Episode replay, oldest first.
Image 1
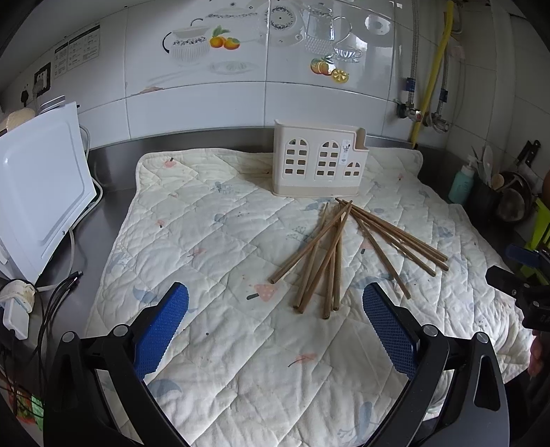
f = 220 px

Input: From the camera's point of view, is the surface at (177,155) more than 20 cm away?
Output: Yep
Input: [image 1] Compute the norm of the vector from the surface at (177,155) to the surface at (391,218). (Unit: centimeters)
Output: About 47.2 cm
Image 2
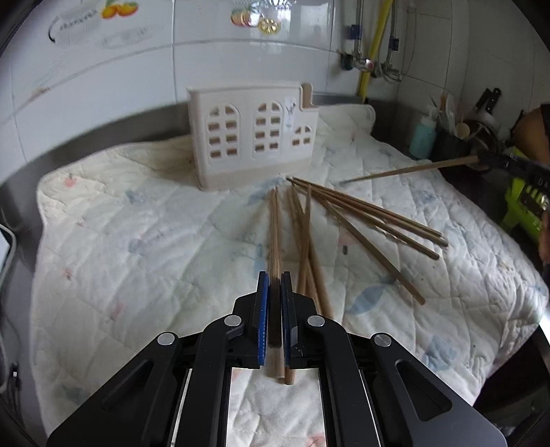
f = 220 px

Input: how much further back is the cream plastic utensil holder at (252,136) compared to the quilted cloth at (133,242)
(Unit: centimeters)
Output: About 5.8 cm
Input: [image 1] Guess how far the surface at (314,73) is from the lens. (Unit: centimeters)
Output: About 40.5 cm
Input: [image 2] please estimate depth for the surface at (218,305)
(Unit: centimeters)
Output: About 16.9 cm
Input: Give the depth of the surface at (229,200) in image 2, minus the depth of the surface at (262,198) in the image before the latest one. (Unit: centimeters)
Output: -13.6 cm
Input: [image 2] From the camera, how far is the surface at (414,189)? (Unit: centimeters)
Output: About 33.4 cm
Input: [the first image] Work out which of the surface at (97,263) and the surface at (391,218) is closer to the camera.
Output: The surface at (97,263)
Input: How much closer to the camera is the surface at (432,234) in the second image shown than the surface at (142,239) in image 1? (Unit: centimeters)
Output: 5.1 cm
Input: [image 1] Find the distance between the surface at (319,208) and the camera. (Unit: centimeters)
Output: About 39.9 cm
